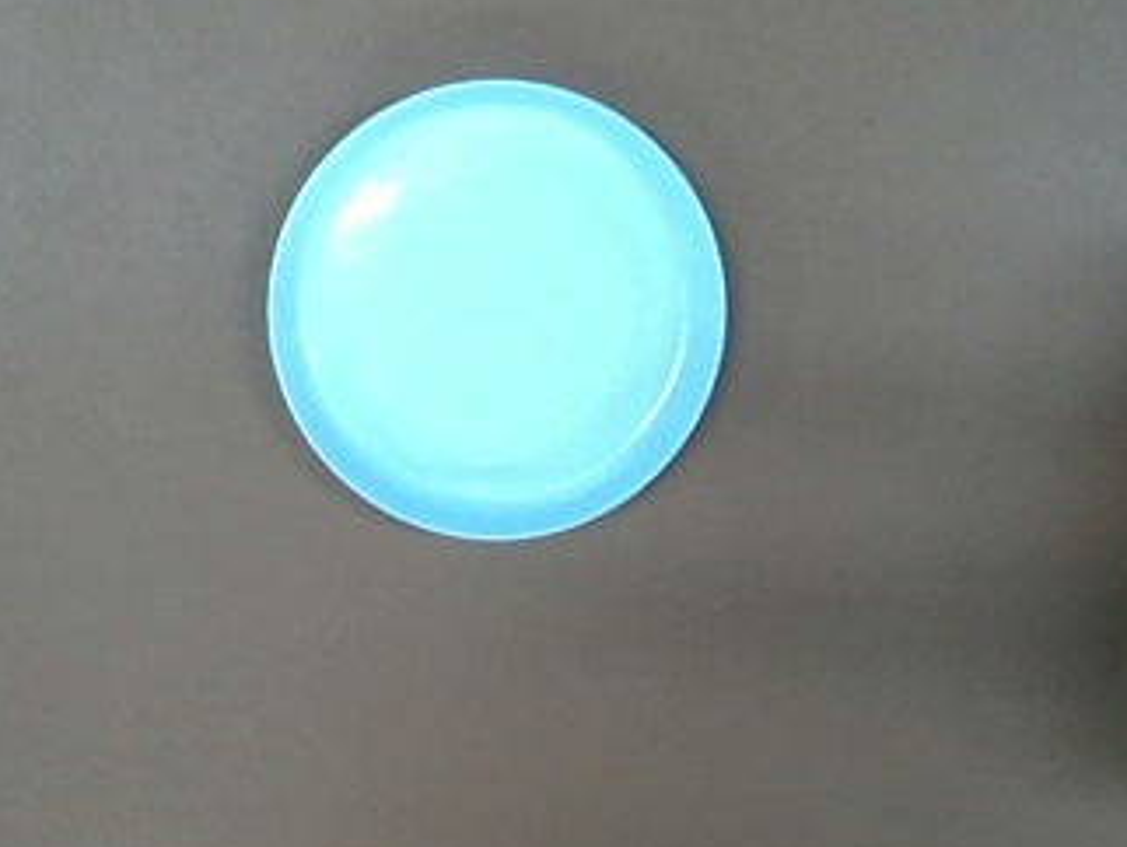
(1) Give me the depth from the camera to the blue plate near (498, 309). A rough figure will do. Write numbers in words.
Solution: Fifty-six centimetres
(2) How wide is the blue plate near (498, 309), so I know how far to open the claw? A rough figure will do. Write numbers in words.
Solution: Nineteen centimetres
